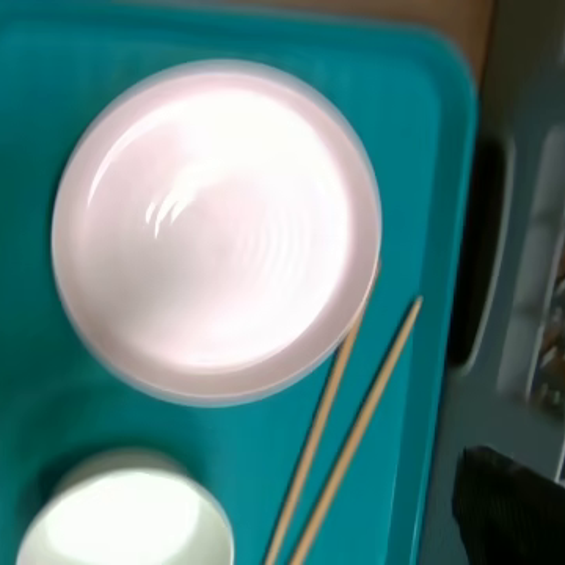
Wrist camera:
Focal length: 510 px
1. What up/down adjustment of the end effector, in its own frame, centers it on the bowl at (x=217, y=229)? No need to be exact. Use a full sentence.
The TCP, moving up or down in the gripper frame to center on the bowl at (x=217, y=229), needs to go 0.03 m down.
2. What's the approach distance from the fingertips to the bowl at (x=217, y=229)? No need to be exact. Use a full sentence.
The bowl at (x=217, y=229) lies ahead of the gripper tips, along the gripper axis, by 0.21 m.
